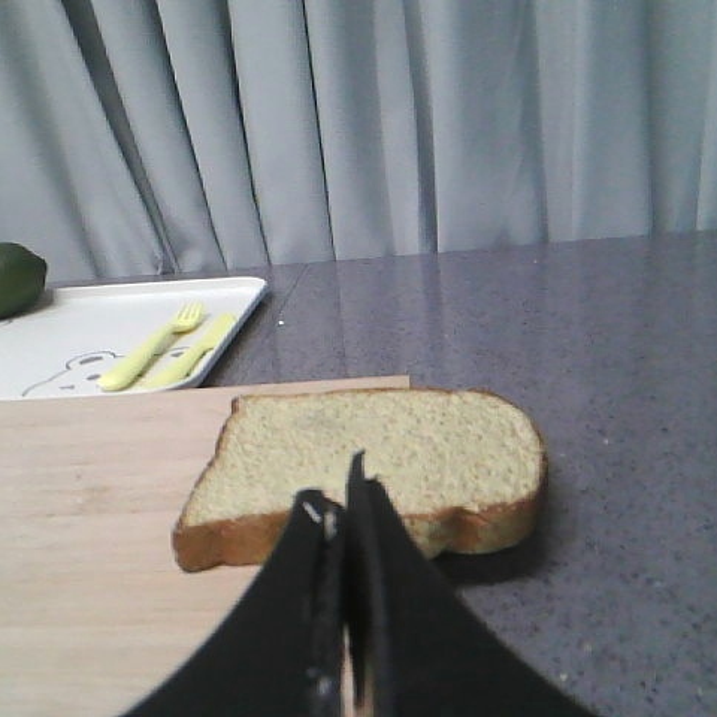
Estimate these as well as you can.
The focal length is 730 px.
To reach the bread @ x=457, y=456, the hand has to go right.
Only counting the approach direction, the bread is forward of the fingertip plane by 0.164 m.
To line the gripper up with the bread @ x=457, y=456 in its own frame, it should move 0.048 m right and 0.077 m down.
